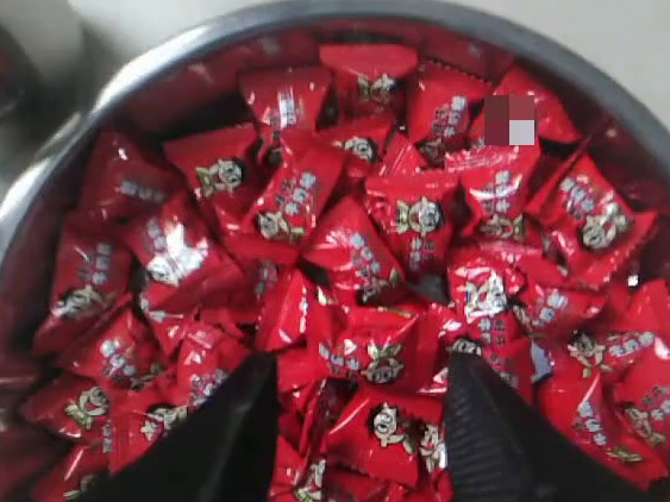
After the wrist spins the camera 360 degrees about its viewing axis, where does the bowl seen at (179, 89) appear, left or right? left
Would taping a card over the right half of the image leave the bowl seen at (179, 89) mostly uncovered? yes
